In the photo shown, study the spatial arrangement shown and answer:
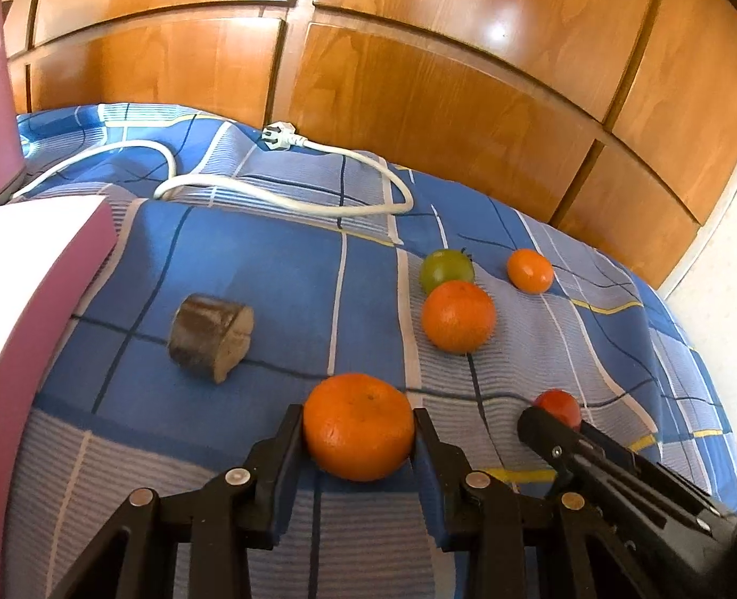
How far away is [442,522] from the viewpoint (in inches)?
2.42

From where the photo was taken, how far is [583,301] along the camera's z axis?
265 mm

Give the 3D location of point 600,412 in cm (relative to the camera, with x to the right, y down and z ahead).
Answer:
(15.7, 7.1, 16.8)

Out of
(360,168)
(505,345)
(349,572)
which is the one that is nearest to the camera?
(349,572)

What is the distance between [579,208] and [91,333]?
53.2 cm

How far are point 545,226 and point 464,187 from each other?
4.77 inches

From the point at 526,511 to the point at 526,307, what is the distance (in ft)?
0.61

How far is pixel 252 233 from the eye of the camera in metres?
0.18

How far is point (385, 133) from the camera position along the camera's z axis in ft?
1.07

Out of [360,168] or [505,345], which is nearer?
[505,345]

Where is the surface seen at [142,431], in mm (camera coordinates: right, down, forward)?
(-84, 47, 92)

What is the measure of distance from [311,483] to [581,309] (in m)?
0.27

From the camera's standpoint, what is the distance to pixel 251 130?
0.973 ft

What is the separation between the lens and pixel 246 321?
0.409ft

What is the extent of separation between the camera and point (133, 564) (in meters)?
0.04

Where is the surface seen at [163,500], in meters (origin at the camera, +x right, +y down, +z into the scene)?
(-0.053, 0.051, 0.061)

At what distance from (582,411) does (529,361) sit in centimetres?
5.0

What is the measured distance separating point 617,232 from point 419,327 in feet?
1.52

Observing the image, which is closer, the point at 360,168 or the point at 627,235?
the point at 360,168

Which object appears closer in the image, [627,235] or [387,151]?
[387,151]

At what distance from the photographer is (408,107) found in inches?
12.05

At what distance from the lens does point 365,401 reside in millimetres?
102

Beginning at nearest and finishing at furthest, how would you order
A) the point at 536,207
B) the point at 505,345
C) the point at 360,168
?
the point at 505,345 → the point at 360,168 → the point at 536,207
